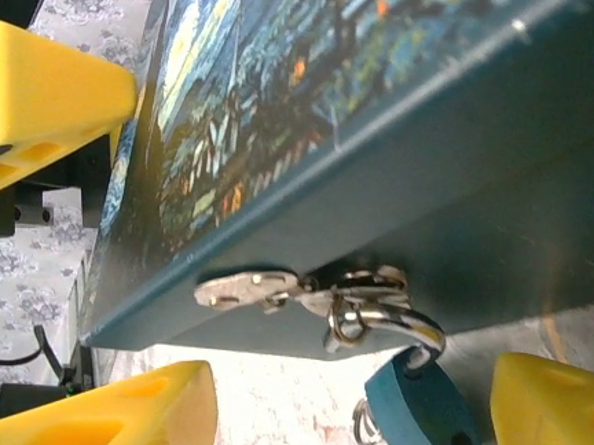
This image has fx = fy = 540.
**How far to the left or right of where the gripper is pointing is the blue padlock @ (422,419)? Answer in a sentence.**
In the left-right direction, the blue padlock @ (422,419) is displaced from the claw by 0.6 in right.

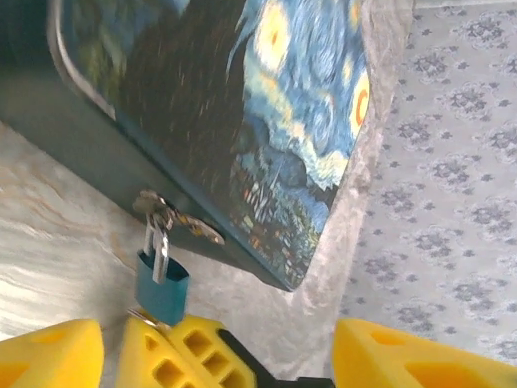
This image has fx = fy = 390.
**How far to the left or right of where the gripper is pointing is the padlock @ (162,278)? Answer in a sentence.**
In the left-right direction, the padlock @ (162,278) is displaced from the claw by 0.8 in left.

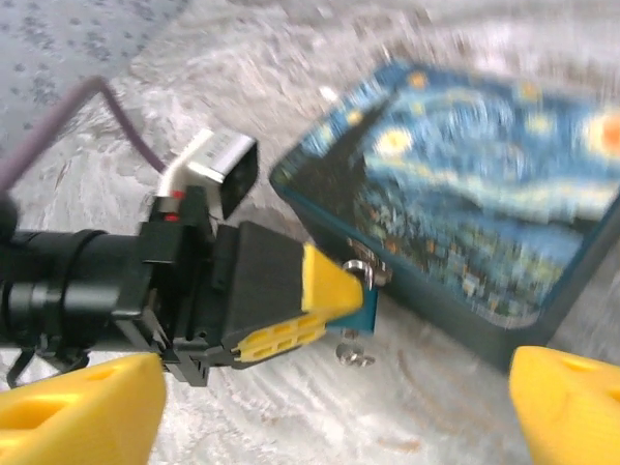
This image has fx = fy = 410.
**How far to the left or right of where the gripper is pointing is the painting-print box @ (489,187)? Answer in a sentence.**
In the left-right direction, the painting-print box @ (489,187) is displaced from the claw by 3.0 in right.

